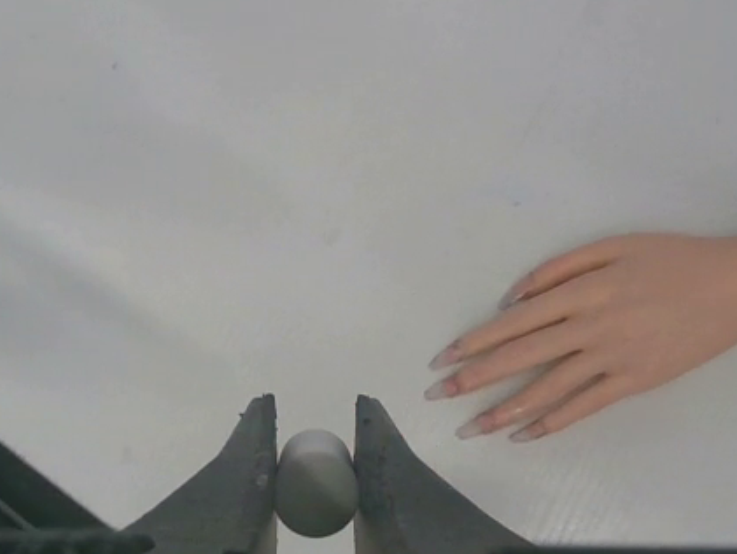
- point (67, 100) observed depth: 51.5 cm
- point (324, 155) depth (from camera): 45.9 cm
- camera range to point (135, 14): 52.7 cm
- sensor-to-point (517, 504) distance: 37.2 cm
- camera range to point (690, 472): 36.2 cm
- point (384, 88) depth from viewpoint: 46.6 cm
